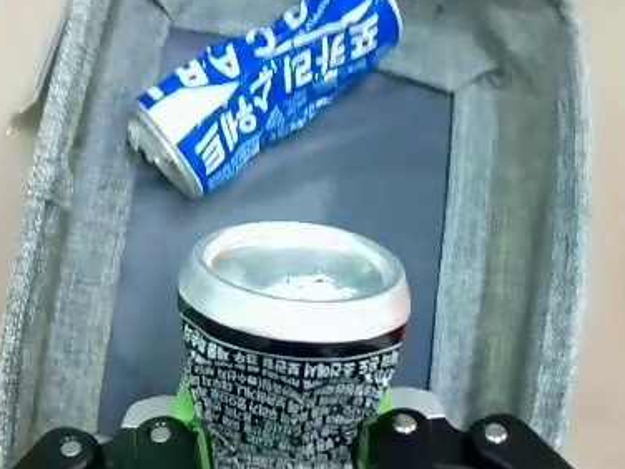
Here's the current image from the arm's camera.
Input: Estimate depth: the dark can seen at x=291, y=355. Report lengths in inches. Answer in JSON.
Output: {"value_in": 3.9}
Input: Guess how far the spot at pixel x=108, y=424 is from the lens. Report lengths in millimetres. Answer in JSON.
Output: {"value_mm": 254}
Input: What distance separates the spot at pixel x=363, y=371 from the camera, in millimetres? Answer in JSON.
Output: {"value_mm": 104}
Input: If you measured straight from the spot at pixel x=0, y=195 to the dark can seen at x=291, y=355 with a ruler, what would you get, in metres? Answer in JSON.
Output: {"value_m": 0.221}
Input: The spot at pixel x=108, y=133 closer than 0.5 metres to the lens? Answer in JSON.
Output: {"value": true}
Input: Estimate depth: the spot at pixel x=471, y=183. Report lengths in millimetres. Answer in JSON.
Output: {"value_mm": 318}
